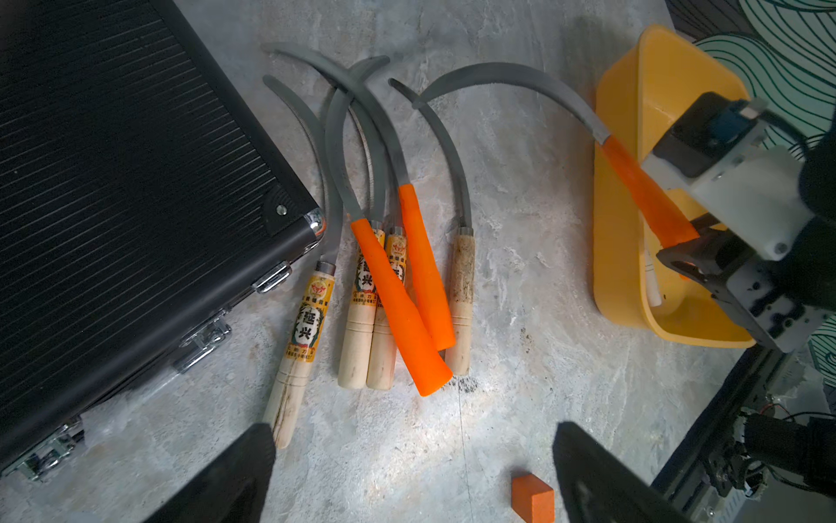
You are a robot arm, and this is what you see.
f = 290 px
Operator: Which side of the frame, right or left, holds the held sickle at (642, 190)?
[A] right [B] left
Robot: A
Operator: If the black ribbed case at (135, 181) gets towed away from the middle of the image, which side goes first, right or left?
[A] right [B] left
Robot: B
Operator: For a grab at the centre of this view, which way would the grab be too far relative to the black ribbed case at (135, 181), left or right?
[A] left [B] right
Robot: B
